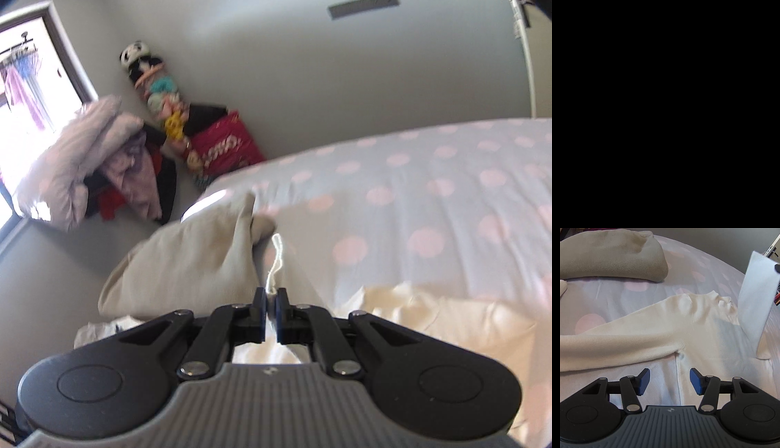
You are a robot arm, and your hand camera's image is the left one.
> Tell me if the toy panda at (135, 52) is beyond 900 mm from the camera.
yes
> What is the distance between the camera and point (395, 198)? Roughly is fine.
Point (395, 198) lies at roughly 541 mm from the camera.
> which one closer to camera, point (83, 176) or point (198, 267)?
The nearer to the camera, of point (83, 176) and point (198, 267), is point (198, 267).
> Point (201, 61) closer than point (282, 204)?
no
> Estimate depth: point (213, 308). Roughly is fine.
By my estimate, point (213, 308) is 472 mm from the camera.
> Compute the depth of point (324, 46) in camera coordinates. Roughly is fine.
In this image, the depth of point (324, 46) is roughly 1221 mm.
> Estimate, in the real 3D scene, the distance from the toy panda at (135, 52) to point (395, 198). Roughly is fine.
Taking depth into account, the toy panda at (135, 52) and point (395, 198) are 1954 mm apart.
